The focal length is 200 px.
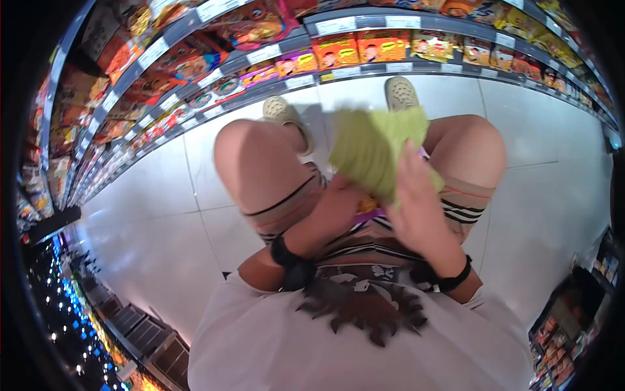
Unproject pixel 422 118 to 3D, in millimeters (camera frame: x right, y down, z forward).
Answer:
(154, -122, 260)

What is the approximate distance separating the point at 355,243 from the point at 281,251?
18.8cm

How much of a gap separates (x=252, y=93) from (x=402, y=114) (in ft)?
2.058

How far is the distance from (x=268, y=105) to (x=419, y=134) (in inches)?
26.29

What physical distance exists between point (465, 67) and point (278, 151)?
74.9cm

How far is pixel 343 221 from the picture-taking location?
0.916ft

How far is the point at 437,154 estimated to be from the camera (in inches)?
13.68

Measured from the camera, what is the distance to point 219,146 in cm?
32.5

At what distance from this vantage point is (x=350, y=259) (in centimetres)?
40.4

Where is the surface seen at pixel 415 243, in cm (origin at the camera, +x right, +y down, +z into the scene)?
(13.6, 6.5, 26.4)

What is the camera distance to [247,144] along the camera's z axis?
32.3 centimetres

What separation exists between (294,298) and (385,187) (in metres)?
0.206

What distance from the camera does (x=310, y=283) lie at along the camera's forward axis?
32.2cm

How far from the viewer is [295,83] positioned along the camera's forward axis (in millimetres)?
619

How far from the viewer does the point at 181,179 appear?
3.215ft

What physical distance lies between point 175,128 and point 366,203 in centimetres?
93.9

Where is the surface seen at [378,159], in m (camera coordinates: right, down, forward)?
(0.062, -0.043, 0.212)

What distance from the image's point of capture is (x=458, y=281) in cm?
27.2
